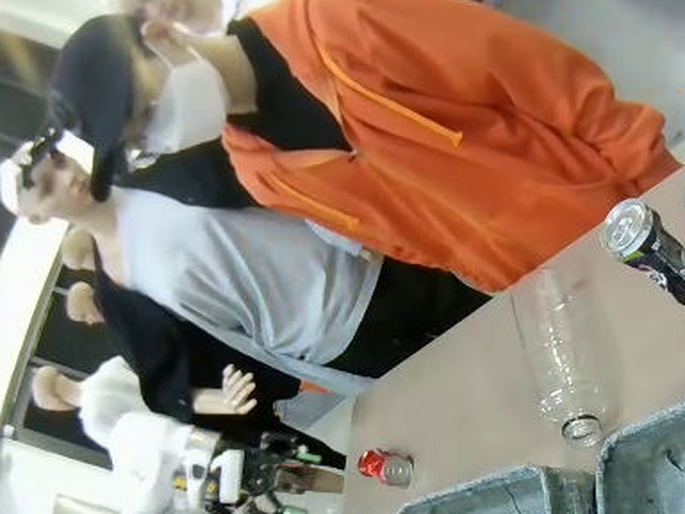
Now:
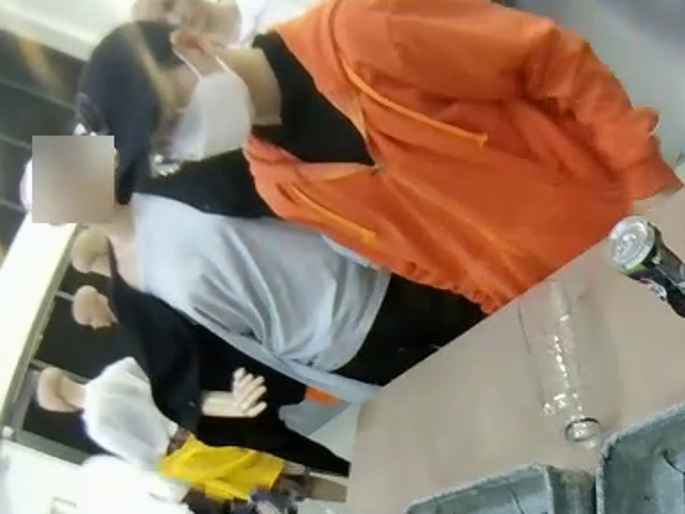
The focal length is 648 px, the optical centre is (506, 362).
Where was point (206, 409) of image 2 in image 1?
[196, 407]
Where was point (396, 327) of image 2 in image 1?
[390, 317]
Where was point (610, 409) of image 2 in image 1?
[610, 406]
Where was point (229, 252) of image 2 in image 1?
[214, 245]
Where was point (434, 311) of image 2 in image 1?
[428, 298]
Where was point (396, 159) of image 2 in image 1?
[374, 145]
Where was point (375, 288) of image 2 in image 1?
[366, 277]
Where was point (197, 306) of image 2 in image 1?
[183, 301]
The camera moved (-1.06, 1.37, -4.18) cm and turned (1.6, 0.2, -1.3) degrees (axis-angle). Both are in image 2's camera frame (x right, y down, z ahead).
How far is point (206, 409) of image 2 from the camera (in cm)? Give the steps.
Match in image 1: (196, 407)
Lens distortion: too large to triangulate
Estimated depth ~ 125.2 cm
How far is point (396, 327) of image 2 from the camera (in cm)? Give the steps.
Match in image 1: (390, 317)
Lens distortion: small
With the camera's turn undone = (390, 317) rotated by (-1.6, -0.2, 1.3) degrees = (389, 332)
Parallax in x = 389 - 396 = -7 px, too small to triangulate
Estimated depth ~ 140.4 cm
